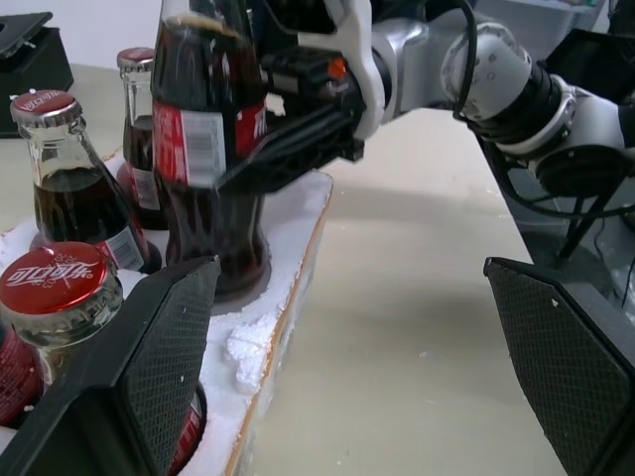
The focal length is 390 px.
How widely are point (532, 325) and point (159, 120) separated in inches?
6.17

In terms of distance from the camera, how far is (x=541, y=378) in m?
0.078

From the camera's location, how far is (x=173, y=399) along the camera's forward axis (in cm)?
7.1

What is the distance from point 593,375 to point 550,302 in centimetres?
1.5

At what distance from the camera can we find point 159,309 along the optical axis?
0.225 feet

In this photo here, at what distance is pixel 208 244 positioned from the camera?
194mm

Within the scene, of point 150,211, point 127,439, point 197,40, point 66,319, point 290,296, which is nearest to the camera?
point 127,439

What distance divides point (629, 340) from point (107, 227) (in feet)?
0.740

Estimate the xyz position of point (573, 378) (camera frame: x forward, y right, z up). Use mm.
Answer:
(68, 46, -25)

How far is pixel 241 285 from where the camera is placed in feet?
0.697

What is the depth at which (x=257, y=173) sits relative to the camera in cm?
16.5

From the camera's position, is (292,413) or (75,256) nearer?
(75,256)

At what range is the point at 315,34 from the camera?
0.696ft

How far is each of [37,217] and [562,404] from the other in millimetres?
238

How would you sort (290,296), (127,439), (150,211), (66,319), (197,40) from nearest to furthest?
(127,439) → (66,319) → (197,40) → (290,296) → (150,211)

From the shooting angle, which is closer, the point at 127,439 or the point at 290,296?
the point at 127,439

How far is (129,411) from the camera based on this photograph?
0.191 feet

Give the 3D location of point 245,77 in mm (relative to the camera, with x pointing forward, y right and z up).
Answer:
(161, -29, 67)

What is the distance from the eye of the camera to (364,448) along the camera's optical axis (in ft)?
0.812

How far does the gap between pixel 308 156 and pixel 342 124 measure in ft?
0.080

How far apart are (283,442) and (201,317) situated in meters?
0.193

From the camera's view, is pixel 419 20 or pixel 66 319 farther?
pixel 419 20

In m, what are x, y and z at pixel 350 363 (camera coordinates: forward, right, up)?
(0.293, 0.026, -0.093)
